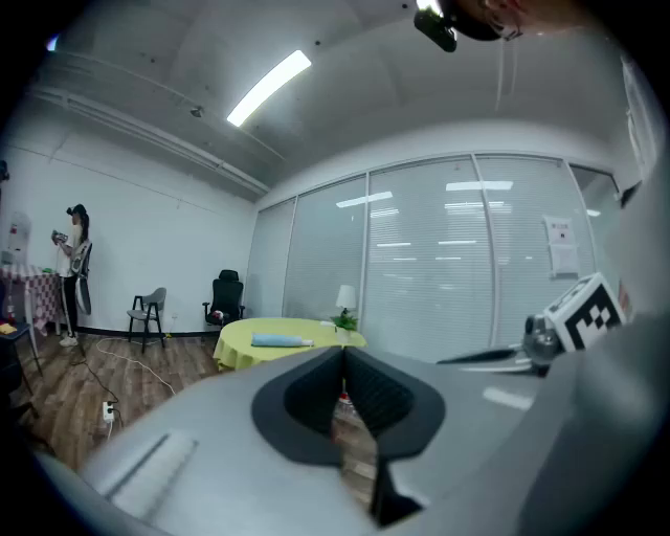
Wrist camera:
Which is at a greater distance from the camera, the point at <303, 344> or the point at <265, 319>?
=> The point at <265, 319> sits farther back.
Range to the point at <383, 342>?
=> The point at <383, 342> sits about 4.1 feet away.
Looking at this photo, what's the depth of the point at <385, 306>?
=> Approximately 4.3 feet.
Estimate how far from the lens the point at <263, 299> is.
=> It's about 7.2 feet away.
